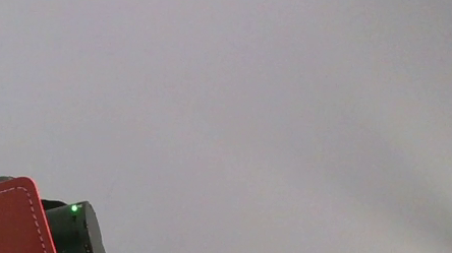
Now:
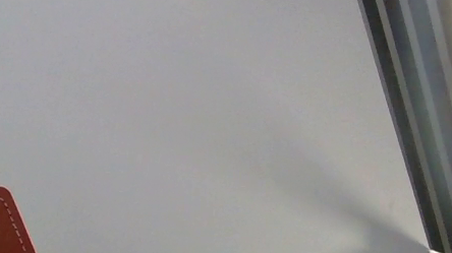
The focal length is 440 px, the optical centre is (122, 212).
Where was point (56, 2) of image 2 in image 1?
[174, 11]
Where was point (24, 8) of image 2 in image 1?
[143, 16]
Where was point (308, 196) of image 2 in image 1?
[419, 225]
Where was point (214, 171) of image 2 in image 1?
[315, 187]
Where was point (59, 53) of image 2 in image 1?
[171, 59]
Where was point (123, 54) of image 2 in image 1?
[234, 63]
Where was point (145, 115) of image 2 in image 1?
[249, 125]
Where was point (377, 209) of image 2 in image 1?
out of view
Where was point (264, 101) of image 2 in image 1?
[377, 119]
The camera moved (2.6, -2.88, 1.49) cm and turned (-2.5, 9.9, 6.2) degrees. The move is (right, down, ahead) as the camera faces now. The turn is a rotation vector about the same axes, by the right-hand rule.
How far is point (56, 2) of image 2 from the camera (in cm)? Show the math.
Match in image 1: (174, 11)
Lens distortion: small
With the camera's turn undone = (174, 11) rotated by (2.5, -9.9, -6.2) degrees = (75, -13)
Shift in x = 75 − 56 = 19 px
Pixels from centre = 75 − 122 = -47 px
Depth = (focal length × move right − pixels from centre × move ahead) ÷ shift = (440 × 2.6 − (-47) × 1.49) ÷ 19 = (1144 − (-70.03)) ÷ 19 = 1214.03 ÷ 19 = 63.9 cm
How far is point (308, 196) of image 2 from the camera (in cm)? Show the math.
Match in image 1: (419, 225)
Lens distortion: small
With the camera's turn undone = (419, 225) rotated by (2.5, -9.9, -6.2) degrees = (318, 180)
Shift in y = 180 − 196 = -16 px
Pixels from centre = 180 − 212 = -32 px
Depth = (focal length × move down − pixels from centre × move ahead) ÷ shift = (440 × (-2.88) − (-32) × 1.49) ÷ (-16) = (-1267.2 − (-47.68)) ÷ (-16) = -1219.52 ÷ (-16) = 76.2 cm
